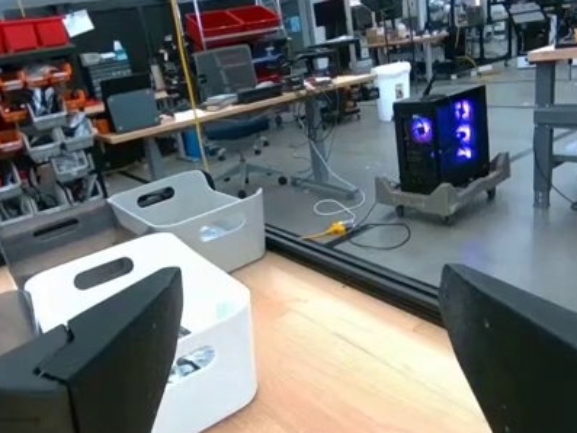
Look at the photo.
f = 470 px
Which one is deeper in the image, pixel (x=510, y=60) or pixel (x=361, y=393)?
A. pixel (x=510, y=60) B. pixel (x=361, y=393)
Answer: A.
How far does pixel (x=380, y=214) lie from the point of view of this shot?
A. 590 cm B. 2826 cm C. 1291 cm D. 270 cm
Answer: D.
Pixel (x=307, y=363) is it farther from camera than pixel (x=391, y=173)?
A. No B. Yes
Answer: A.
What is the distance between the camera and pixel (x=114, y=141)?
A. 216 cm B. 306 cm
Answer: A.
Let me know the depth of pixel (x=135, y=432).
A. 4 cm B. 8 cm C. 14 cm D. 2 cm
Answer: B.
